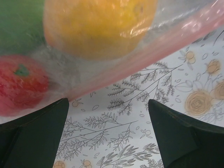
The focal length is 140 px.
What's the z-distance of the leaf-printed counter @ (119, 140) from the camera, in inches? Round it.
8 in
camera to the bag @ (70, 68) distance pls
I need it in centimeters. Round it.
18 cm
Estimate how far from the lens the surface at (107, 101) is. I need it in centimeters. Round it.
20 cm
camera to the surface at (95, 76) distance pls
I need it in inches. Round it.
7 in
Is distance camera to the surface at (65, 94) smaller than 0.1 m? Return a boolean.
false
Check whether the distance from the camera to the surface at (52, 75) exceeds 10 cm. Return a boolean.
true
